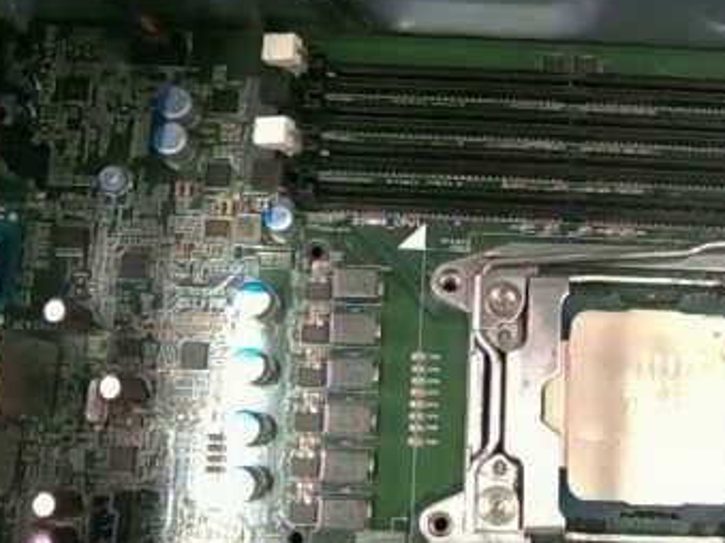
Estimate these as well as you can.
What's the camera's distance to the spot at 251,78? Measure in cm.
22.1 cm
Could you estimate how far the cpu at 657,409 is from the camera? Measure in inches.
7.3 in
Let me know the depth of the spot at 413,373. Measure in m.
0.200 m
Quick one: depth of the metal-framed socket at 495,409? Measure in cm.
19.2 cm
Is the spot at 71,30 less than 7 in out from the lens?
no
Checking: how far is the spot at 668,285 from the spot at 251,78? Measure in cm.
11.6 cm
